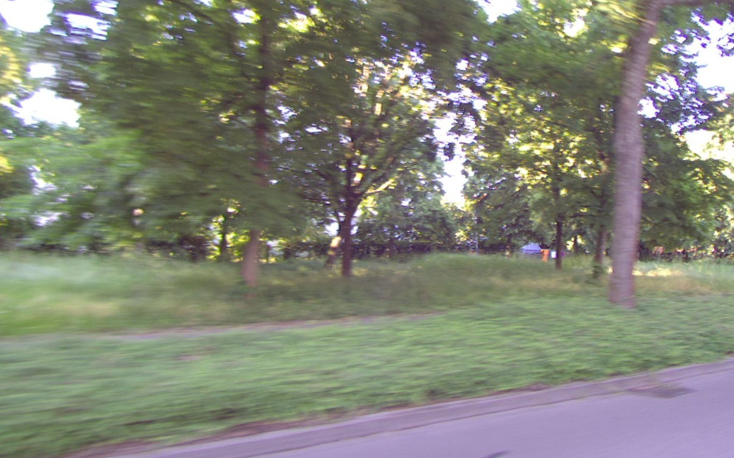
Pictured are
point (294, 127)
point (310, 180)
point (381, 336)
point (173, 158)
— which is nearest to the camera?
point (381, 336)

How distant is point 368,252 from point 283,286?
24.8 m

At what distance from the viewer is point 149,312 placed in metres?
9.78

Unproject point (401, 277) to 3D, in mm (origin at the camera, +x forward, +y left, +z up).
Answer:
(16685, -1112, -1466)

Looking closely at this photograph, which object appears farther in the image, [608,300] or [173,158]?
[173,158]

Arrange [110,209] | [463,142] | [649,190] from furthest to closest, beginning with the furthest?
[463,142], [649,190], [110,209]

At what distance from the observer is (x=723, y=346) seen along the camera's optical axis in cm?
776

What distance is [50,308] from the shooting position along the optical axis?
30.8ft

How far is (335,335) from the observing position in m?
6.56

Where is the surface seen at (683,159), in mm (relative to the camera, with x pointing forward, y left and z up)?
(17029, -10482, 2228)

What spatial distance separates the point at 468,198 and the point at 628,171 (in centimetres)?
3237

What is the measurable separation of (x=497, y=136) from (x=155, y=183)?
1247 cm

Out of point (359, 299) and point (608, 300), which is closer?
point (608, 300)

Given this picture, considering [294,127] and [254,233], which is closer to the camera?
[254,233]

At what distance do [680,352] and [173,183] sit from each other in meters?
8.90

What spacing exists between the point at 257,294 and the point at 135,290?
7.94 feet

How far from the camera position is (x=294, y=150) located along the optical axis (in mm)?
12557

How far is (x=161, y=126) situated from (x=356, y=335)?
5.08 metres

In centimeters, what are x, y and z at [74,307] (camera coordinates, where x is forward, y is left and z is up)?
(953, 494, -130)

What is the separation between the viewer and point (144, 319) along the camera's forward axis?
9.47 m

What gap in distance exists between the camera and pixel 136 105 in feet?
29.2

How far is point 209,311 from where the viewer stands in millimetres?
10103

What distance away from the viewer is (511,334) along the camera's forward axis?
683 cm
